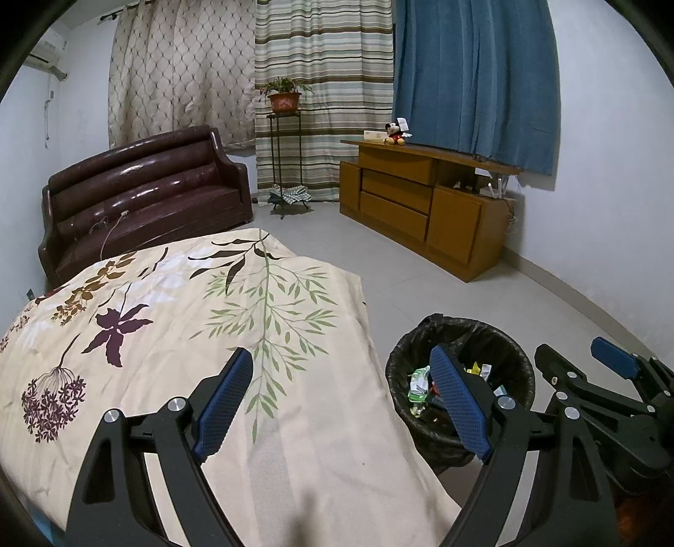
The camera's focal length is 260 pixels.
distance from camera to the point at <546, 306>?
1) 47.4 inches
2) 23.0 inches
1
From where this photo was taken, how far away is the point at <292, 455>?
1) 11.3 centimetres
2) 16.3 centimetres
2
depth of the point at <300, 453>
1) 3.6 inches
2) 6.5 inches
2
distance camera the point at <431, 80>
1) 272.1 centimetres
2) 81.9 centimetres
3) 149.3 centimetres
3
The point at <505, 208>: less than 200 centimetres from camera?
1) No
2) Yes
2
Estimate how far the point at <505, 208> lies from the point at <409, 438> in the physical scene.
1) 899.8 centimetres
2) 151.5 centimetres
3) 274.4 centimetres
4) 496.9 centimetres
2
